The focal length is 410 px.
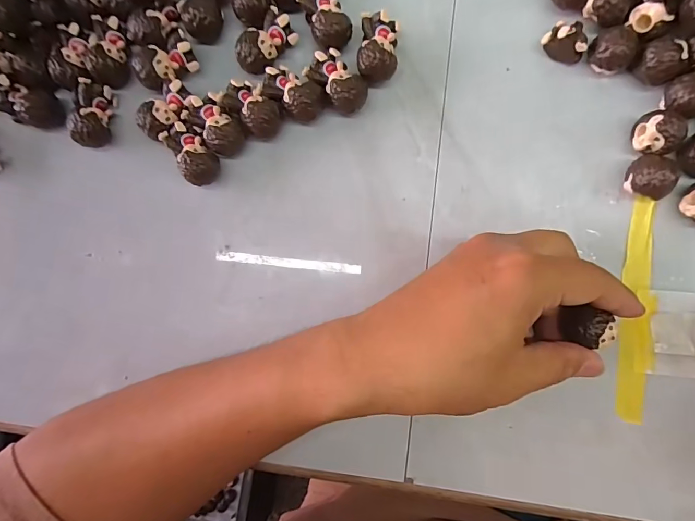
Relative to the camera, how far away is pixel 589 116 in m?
0.255

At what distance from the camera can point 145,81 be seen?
264 millimetres

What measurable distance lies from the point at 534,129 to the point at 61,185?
0.319 m

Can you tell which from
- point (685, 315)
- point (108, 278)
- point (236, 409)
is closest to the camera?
point (236, 409)

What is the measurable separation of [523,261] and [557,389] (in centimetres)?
11.4

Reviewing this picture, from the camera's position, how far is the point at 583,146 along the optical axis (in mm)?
254

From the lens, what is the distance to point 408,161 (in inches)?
10.47

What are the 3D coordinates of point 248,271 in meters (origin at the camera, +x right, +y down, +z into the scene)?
(-0.066, 0.007, 0.275)

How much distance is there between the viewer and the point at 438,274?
0.204m

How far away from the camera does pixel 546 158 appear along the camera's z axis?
0.257 meters

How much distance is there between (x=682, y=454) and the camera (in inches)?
9.61

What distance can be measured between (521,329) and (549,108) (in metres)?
0.153

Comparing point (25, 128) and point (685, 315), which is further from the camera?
point (25, 128)

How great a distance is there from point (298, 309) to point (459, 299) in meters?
0.116

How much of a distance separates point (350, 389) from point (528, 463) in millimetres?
142

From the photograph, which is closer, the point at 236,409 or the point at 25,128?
the point at 236,409

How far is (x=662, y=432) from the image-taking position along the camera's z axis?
0.245m

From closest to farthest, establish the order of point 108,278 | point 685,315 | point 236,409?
point 236,409 < point 685,315 < point 108,278

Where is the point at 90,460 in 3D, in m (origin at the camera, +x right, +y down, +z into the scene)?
(-0.126, 0.098, 0.202)

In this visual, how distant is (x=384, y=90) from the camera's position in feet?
0.887

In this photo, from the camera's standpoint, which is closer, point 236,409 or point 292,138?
point 236,409

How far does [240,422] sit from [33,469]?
0.110 meters

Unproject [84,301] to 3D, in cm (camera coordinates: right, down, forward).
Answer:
(-18.2, 2.9, 28.7)
